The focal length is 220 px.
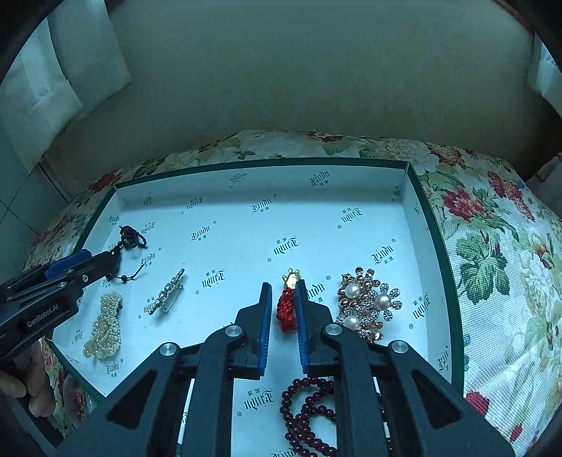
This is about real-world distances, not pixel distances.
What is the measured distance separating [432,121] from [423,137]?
0.133ft

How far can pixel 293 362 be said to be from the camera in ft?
0.37

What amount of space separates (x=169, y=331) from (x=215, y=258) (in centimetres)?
6.9

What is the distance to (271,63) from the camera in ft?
0.79

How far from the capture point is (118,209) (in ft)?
0.72

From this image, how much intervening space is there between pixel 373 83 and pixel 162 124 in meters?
0.37

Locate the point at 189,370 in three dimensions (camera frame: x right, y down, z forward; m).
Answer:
(-0.034, 0.049, 0.061)

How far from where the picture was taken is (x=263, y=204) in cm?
19.0

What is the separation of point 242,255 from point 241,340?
0.09 metres

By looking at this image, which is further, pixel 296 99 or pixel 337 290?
pixel 296 99

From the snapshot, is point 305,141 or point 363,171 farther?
point 305,141

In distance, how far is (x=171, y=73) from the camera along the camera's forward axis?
0.24 metres

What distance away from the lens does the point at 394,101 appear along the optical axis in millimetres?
276

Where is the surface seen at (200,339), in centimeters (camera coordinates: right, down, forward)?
(-5.7, 7.1, 12.7)

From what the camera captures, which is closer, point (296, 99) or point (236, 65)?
point (236, 65)

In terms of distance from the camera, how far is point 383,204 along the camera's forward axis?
0.566 ft

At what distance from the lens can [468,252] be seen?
133mm

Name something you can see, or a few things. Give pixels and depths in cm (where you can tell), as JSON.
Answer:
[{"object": "pearl-and-flower brooch", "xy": [368, 302], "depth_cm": 11.2}, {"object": "rhinestone bar brooch", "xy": [168, 291], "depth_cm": 14.2}, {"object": "floral cloth", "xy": [491, 263]}, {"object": "dark red bead bracelet", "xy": [309, 411]}]
